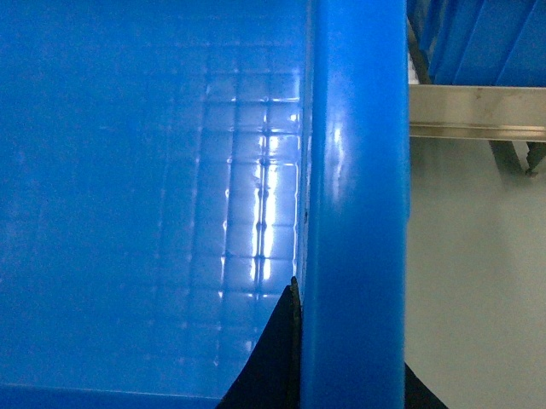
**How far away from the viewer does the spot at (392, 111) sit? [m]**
0.065 m

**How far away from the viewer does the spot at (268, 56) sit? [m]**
0.236 m

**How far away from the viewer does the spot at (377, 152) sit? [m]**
0.063 m

